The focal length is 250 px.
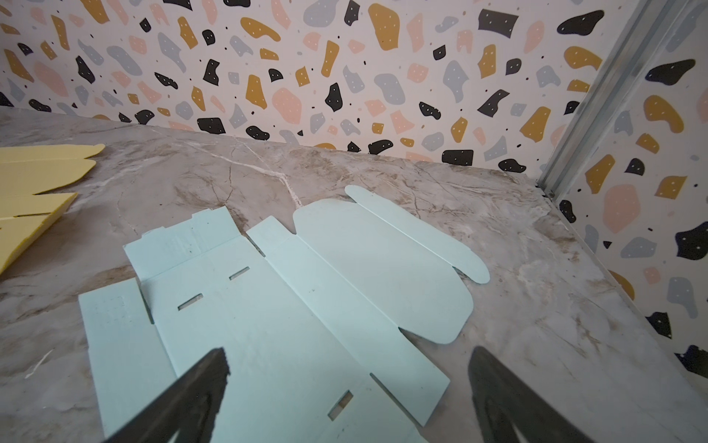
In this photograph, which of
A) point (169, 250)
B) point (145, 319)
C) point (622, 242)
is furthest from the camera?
point (622, 242)

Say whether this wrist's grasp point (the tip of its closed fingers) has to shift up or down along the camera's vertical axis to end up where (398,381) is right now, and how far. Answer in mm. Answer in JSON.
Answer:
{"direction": "down", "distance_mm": 61}

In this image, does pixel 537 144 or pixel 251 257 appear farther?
pixel 537 144

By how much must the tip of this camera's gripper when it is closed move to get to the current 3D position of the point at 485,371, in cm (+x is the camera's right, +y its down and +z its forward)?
(4.7, -0.3, -1.1)

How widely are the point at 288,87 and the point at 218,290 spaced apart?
361mm

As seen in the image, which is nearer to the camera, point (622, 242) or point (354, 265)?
point (354, 265)

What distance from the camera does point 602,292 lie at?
255 mm

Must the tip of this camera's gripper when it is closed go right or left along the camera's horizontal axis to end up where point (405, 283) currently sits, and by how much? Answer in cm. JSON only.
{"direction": "right", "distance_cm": 5.8}

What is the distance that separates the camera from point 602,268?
285mm

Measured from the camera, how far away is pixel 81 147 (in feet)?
1.32

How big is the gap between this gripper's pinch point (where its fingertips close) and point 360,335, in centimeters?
11.9

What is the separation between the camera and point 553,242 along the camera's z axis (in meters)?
0.31

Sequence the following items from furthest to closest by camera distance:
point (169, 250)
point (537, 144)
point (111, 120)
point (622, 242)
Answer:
point (111, 120) → point (537, 144) → point (622, 242) → point (169, 250)

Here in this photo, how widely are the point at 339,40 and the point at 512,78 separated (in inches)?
10.98

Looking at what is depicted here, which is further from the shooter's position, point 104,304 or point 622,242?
point 622,242

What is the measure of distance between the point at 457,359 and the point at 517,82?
407mm

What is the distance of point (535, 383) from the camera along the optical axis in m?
0.19

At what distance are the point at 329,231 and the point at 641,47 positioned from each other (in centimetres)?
47.1

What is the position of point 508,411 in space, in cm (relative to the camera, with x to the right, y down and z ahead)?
(4.7, 5.3, 7.2)

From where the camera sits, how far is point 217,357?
3.48 inches

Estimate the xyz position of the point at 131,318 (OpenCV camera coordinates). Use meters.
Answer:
(-0.180, 0.077, 0.206)

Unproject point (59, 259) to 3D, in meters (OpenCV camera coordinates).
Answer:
(-0.286, 0.038, 0.246)

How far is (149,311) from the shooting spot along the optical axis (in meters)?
0.21

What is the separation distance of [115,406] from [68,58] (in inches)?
25.38

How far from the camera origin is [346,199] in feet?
1.16

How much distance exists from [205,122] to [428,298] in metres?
0.53

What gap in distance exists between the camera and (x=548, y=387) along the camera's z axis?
18.5 centimetres
